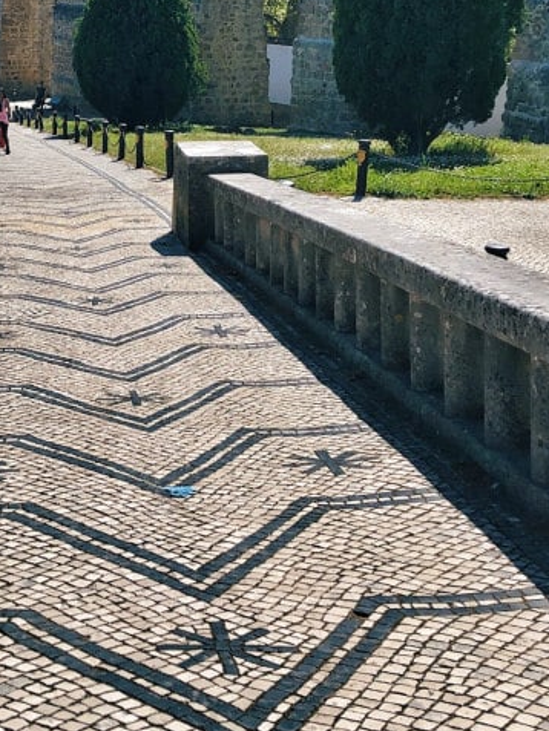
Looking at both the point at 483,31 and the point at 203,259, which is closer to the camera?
the point at 203,259

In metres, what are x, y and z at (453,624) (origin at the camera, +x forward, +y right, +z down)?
(4.31, 0.54, 0.79)

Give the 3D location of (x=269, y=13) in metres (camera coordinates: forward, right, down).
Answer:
(52.22, -0.17, -13.80)

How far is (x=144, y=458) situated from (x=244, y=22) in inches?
1221

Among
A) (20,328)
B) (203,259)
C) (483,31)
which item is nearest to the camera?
(20,328)

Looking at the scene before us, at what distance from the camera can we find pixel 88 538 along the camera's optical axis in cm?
495

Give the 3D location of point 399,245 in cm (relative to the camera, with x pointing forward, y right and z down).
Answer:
(690, 63, -61)

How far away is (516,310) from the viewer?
5181 millimetres

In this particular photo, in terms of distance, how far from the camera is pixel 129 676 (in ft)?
12.7

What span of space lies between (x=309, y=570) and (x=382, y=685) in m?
0.88

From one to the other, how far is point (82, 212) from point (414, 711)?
41.0 feet

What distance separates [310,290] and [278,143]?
16144 millimetres

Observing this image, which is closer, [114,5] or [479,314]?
[479,314]

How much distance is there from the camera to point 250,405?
6.91m

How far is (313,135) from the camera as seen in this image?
30655mm

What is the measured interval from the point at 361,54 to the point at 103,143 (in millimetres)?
8370

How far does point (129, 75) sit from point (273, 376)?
20.7 meters

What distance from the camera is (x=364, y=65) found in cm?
1956

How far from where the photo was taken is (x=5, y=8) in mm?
49372

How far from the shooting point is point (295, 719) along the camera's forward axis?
3658 mm

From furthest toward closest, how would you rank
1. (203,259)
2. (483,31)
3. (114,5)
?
(114,5)
(483,31)
(203,259)

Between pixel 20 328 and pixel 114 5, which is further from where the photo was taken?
pixel 114 5

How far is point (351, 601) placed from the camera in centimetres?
447
